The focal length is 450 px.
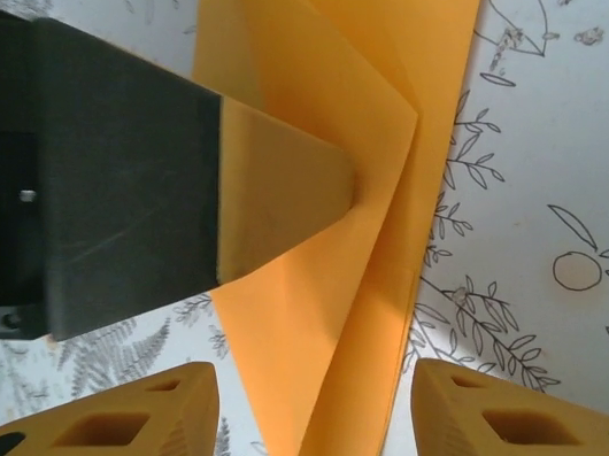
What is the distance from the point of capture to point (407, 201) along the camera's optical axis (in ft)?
0.358

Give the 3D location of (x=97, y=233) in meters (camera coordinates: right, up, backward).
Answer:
(-0.037, -0.001, -0.080)

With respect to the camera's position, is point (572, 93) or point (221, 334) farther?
point (221, 334)

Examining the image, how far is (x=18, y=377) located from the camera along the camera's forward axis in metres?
0.283

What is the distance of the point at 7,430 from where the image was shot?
0.068 metres

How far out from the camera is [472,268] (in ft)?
0.333

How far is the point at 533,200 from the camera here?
92 millimetres

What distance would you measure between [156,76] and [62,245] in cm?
3.4

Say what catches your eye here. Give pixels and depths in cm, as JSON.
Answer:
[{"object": "layered paper", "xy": [334, 288], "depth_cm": 12.4}]

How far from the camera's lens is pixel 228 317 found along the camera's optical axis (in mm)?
154

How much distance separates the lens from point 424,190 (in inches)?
4.19

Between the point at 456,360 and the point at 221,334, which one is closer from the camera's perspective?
the point at 456,360

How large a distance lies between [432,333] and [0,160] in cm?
9.9

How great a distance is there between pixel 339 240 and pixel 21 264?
7.3 cm

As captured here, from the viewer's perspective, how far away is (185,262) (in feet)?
0.281

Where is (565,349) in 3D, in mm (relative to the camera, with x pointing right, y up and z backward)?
(53, -25, -91)

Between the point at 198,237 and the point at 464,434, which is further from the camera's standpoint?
the point at 198,237

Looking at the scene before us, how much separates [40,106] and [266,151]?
39 mm
